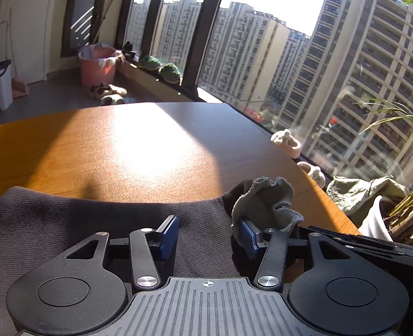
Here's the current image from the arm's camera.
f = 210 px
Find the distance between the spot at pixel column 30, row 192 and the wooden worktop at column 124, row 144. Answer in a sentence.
It comes to 13.4cm.
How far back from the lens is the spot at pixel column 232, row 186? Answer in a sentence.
It's 23.9cm away.
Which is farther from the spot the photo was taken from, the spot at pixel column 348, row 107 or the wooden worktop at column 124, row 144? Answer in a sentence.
My answer is the spot at pixel column 348, row 107.
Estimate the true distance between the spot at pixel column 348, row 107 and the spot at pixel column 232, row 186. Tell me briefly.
Looks like 92.9cm.
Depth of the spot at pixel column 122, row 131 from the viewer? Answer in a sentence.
I'd estimate 26.2cm.
